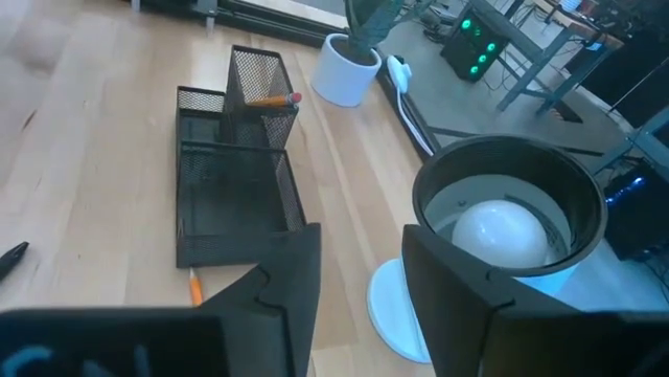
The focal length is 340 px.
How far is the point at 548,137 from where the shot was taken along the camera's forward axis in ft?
9.936

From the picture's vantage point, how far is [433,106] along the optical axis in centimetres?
261.0

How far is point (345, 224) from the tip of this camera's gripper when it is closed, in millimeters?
279

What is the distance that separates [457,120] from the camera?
2582 mm

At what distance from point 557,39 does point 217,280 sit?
3.320 metres

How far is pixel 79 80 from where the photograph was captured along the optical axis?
381 mm

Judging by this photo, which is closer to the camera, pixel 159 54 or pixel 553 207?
pixel 553 207

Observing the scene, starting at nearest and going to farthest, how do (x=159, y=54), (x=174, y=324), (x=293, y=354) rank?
(x=174, y=324), (x=293, y=354), (x=159, y=54)

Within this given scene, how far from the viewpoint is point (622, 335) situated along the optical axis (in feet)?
0.119

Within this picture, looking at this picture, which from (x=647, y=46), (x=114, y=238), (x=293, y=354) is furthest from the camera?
(x=647, y=46)

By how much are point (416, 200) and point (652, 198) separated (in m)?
2.791

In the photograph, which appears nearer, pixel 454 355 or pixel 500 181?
pixel 454 355

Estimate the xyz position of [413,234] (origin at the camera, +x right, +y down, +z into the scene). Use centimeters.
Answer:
(2.3, 1.3, 9.8)

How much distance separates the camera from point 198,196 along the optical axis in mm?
336

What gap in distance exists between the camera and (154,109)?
0.395m

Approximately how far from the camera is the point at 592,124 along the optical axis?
3.733m

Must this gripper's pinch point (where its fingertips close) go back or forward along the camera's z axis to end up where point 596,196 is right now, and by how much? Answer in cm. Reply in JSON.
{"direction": "forward", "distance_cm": 8.5}

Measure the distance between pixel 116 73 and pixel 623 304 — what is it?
252.6cm

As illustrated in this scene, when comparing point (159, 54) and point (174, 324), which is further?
point (159, 54)

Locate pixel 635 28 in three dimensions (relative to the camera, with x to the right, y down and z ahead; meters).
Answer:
(2.526, -1.339, 2.837)

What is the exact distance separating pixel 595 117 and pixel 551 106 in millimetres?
1089

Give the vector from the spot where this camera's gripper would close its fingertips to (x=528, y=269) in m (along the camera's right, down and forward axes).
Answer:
(0.093, 0.024, 0.071)

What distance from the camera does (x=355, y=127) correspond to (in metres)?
0.524

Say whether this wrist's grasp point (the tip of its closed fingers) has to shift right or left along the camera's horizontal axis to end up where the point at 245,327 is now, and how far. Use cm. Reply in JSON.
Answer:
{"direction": "left", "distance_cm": 2.0}

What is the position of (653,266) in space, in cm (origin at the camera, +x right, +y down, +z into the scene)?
(213.6, 51.7, 225.5)

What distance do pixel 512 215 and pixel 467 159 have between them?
5.6cm

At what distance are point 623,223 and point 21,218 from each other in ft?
9.781
